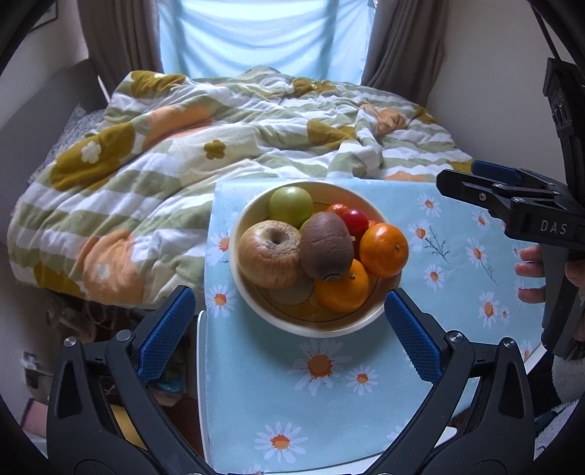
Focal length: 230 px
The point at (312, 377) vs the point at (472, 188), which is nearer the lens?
That would be the point at (472, 188).
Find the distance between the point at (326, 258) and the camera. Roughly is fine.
I'd estimate 19 cm.
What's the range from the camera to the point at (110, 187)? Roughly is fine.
49 cm.
